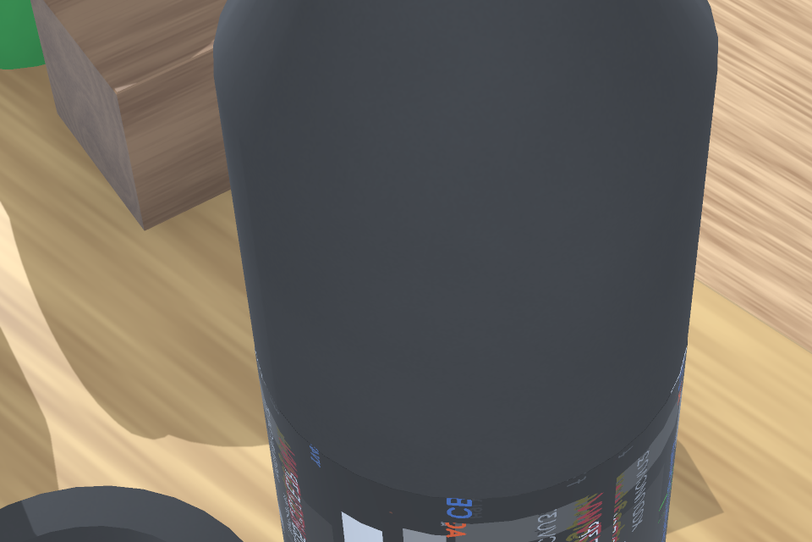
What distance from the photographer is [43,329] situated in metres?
0.62

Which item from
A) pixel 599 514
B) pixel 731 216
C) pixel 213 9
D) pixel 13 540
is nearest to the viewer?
pixel 599 514

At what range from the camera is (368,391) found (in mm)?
375

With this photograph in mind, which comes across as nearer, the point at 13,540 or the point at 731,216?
the point at 13,540

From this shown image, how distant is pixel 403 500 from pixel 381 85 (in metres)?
0.10

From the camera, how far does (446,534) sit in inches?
15.93

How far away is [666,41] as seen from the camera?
13.43 inches

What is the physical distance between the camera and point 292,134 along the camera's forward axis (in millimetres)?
340

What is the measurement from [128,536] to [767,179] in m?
1.25

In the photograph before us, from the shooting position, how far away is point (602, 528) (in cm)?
41.7

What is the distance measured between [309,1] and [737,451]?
0.29 metres

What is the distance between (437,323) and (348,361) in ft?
0.08

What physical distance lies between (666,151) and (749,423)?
0.26 meters

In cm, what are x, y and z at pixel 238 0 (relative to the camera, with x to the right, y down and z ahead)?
(-2.9, -4.6, 35.6)

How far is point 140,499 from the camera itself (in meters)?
0.53

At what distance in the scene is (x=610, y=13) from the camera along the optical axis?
1.082 ft

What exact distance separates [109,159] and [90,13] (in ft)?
0.16

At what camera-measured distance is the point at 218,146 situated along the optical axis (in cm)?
63.8

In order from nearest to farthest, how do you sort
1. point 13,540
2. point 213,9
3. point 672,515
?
point 13,540, point 672,515, point 213,9

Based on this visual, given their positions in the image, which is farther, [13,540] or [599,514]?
[13,540]

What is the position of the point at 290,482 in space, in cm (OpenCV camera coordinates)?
(-2.4, 4.3, 42.8)

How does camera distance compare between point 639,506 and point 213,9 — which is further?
point 213,9

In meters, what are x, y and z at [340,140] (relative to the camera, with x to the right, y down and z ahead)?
(-0.011, -0.021, 0.334)
